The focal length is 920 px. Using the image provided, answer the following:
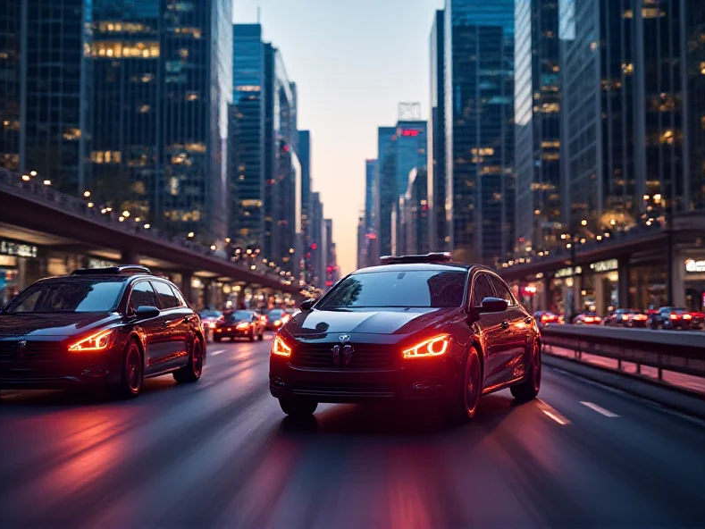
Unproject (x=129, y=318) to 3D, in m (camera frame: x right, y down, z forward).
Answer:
(-3.15, 0.76, 12.99)

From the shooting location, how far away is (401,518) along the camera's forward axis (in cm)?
555

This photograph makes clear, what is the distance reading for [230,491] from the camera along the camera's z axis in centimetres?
636

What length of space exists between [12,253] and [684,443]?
7354 cm

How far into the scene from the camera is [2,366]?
1163cm

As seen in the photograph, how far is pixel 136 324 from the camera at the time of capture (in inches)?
514

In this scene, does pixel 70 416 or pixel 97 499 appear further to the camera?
pixel 70 416

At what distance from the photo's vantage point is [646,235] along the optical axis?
73113 mm

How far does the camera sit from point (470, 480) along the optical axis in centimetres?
680

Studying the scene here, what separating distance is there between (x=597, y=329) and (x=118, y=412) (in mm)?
18269

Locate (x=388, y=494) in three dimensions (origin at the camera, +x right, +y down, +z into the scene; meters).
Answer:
(0.24, 1.57, 6.27)

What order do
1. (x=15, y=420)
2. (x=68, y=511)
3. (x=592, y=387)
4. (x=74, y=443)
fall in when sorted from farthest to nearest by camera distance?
(x=592, y=387) → (x=15, y=420) → (x=74, y=443) → (x=68, y=511)

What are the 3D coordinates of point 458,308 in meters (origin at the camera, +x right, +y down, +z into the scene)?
(1.18, 0.49, 10.23)

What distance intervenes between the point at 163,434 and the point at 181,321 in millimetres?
6051

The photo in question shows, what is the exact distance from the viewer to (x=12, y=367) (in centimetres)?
1160

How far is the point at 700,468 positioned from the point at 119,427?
5766 millimetres

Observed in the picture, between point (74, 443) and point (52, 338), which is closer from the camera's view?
point (74, 443)

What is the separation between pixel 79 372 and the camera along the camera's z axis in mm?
11736

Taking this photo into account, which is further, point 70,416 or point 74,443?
point 70,416

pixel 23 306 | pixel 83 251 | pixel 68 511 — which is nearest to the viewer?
pixel 68 511

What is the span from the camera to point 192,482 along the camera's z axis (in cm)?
668

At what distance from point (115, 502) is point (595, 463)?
397 centimetres

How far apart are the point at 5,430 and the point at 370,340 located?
12.8ft
